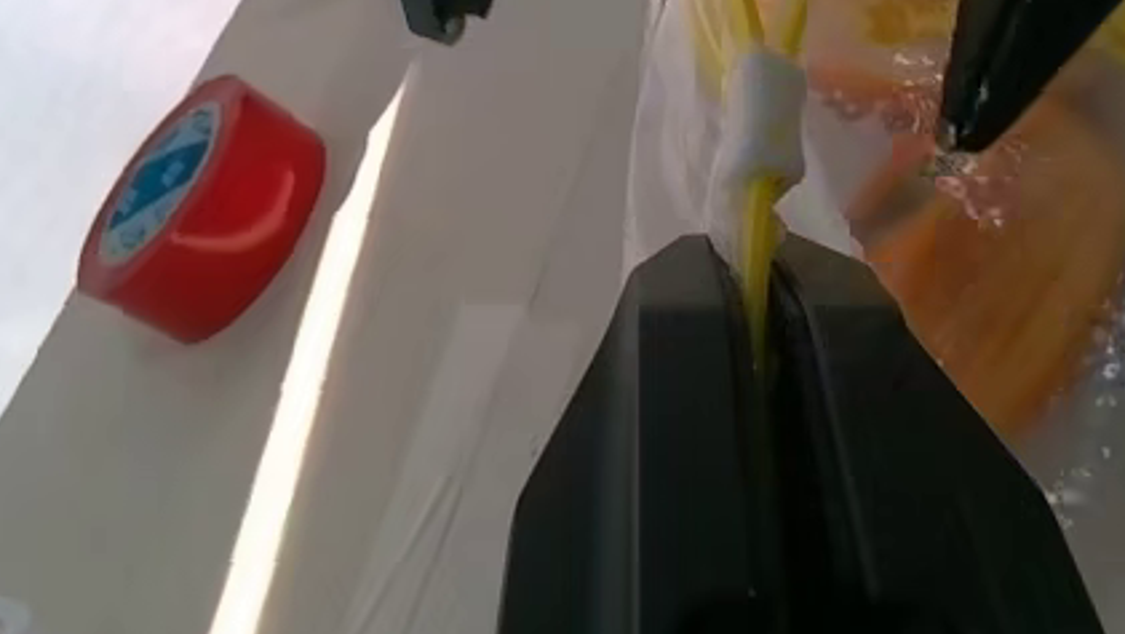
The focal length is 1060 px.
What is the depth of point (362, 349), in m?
0.36
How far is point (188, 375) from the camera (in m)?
0.44
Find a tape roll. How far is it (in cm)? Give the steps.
Position in the image: (204, 215)
Endpoints: (141, 321), (272, 103)
Span in the image = sqrt((272 - 141)^2 + (321 - 103)^2) = 254 px
True span: about 10.6 cm
Distance = focal length * true span / span in the image = 1060 * 10.6 / 254 = 44.2 cm
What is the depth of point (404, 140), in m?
0.43
